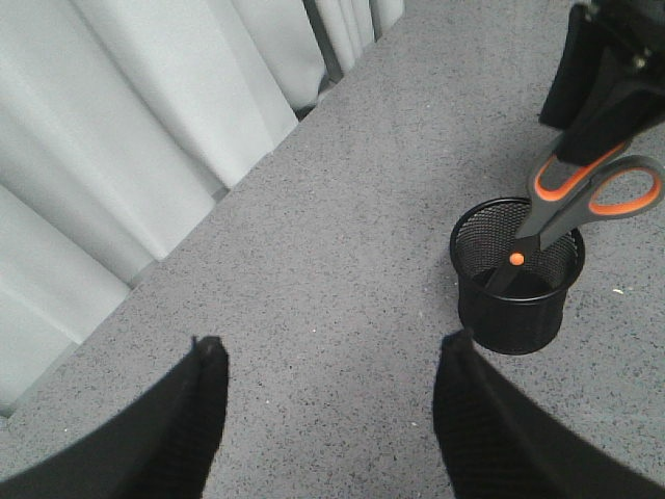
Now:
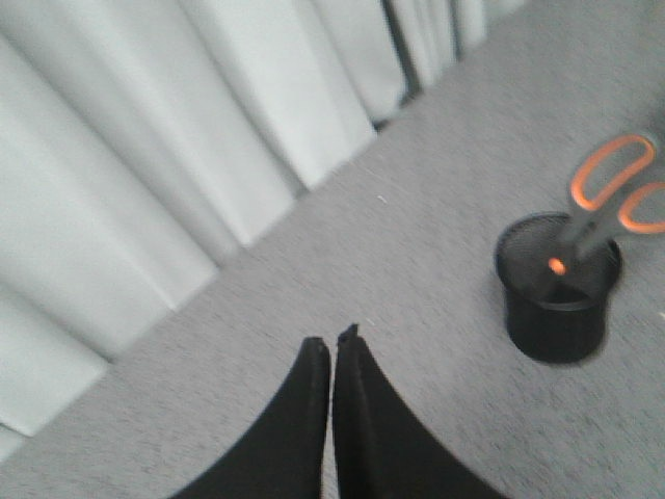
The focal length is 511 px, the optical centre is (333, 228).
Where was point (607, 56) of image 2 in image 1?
[527, 28]
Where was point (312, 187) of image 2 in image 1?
[233, 186]
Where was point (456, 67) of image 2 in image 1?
[377, 45]
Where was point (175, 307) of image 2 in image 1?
[81, 341]
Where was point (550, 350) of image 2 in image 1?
[513, 344]
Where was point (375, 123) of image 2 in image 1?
[298, 111]
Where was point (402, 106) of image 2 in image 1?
[325, 91]
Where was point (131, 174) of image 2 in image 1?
[6, 187]
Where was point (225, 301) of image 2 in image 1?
[144, 327]
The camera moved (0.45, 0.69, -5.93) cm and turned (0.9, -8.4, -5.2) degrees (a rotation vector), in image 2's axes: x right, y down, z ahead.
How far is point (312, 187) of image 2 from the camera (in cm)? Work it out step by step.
Same point in image 1: (233, 186)
Lens distortion: small
Corrected for the turn = (233, 186) rotated by (-0.9, 8.4, 5.2) degrees = (313, 189)
Disparity in y = 189 − 187 = 2 px, too small to triangulate
Estimated depth ≈ 66.9 cm
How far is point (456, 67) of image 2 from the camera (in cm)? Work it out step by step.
Same point in image 1: (377, 45)
Lens distortion: small
Corrected for the turn = (377, 45) rotated by (-0.9, 8.4, 5.2) degrees = (470, 58)
Disparity in x = 470 − 456 = 14 px
Pixels from centre = 470 − 333 = 137 px
Depth = (focal length × move right − pixels from centre × move ahead) ÷ disparity = (511 × 0.45 − 137 × (-5.93)) ÷ 14 = (229.95 − (-812.41)) ÷ 14 = 1042.36 ÷ 14 = 74.5 cm
